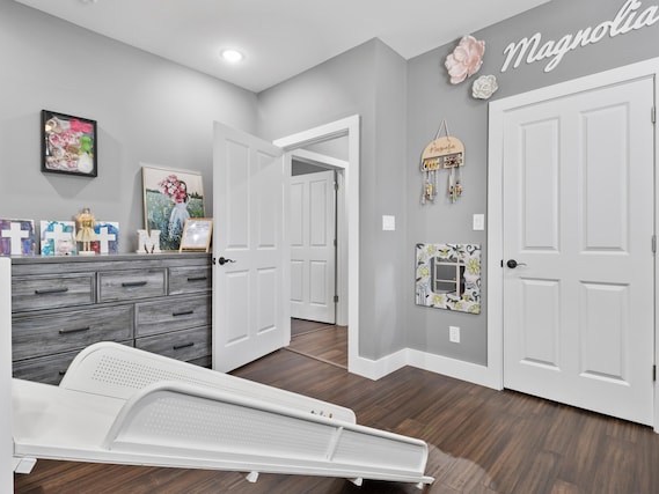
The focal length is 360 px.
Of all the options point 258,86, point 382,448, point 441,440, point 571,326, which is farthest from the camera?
point 258,86

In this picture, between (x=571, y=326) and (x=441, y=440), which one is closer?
(x=441, y=440)

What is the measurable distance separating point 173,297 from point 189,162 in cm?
136

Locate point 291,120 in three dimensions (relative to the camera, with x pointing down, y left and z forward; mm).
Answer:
(-1252, 385, 3532)

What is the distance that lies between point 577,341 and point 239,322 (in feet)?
8.17

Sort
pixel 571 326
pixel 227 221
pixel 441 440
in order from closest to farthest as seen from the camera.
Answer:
pixel 441 440, pixel 571 326, pixel 227 221

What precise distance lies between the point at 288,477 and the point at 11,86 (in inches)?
118

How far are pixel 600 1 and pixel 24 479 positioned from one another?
13.5 ft

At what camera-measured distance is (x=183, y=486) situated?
62.5 inches

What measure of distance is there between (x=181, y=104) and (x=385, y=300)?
2.57 meters

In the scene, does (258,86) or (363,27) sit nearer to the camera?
(363,27)

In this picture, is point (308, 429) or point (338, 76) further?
point (338, 76)

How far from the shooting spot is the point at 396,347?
312cm

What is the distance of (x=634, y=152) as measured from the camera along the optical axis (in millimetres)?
2189

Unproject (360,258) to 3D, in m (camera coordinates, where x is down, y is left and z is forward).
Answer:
(0.10, -0.26, 2.98)

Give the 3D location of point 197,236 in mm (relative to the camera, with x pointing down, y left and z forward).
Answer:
(-91, 1153, 3068)

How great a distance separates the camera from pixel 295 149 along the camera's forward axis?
149 inches

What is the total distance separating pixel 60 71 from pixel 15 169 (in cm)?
81

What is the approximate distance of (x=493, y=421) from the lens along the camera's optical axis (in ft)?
7.30

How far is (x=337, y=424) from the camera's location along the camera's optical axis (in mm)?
1177

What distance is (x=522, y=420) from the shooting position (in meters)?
2.24

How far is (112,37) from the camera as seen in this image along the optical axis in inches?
111

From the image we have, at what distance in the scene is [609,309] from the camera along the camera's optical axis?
229 cm
